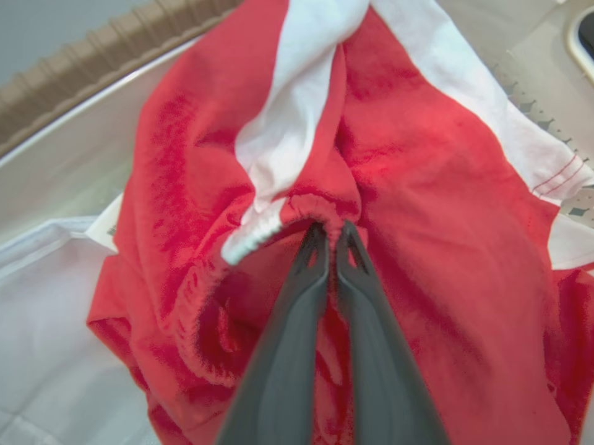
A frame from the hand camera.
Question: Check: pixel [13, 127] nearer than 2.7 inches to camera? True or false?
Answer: False

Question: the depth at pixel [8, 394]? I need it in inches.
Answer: Roughly 5.2 inches

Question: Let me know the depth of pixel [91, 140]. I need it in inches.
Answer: Roughly 5.3 inches

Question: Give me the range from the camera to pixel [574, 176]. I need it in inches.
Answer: Roughly 5.7 inches

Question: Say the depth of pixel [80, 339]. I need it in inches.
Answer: Roughly 6.1 inches

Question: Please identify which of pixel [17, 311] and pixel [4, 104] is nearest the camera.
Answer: Pixel [4, 104]

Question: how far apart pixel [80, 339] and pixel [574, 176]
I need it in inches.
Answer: Roughly 10.6 inches

